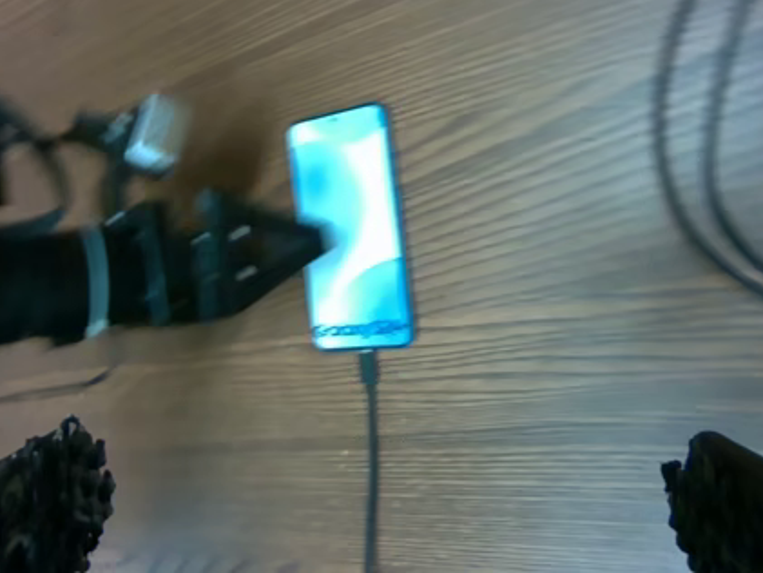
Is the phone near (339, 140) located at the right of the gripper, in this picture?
No
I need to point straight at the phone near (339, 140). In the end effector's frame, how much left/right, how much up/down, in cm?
You'd move 4.2 centimetres to the left and 2.8 centimetres down.
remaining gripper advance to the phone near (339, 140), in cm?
About 30.8 centimetres along the axis.
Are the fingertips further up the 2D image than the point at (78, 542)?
Yes.
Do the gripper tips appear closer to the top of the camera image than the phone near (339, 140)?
No.
